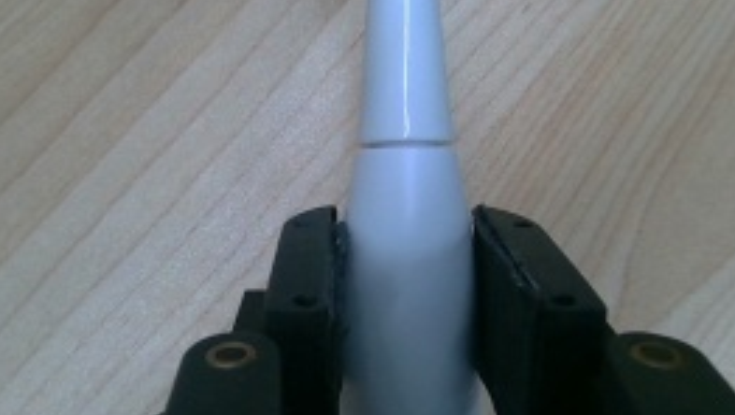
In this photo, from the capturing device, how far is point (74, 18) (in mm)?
131

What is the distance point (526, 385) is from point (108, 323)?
8.7cm

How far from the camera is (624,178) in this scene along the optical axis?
0.138 m

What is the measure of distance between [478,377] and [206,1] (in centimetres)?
9.8

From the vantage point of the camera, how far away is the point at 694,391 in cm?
6.6

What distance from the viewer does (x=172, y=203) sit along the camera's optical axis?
0.128 metres

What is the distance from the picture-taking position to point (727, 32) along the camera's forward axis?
14.4 cm

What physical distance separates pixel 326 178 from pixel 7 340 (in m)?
0.075

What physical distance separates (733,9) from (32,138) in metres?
0.161

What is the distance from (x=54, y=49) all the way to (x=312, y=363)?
0.098 metres

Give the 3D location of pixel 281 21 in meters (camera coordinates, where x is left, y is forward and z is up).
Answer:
(0.019, 0.135, 0.041)

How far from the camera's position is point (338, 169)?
0.434ft

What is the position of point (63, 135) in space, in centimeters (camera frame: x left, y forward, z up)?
(6.5, 12.8, 1.5)

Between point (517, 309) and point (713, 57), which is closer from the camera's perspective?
point (517, 309)

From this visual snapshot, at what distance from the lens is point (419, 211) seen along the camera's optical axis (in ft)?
0.303

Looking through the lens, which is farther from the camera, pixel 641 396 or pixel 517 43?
pixel 517 43

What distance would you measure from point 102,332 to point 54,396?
0.053ft

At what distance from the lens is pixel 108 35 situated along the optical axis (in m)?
0.132

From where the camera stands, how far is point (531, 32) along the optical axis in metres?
0.140

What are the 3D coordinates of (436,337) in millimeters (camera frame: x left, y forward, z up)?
(-10, 93, -20)
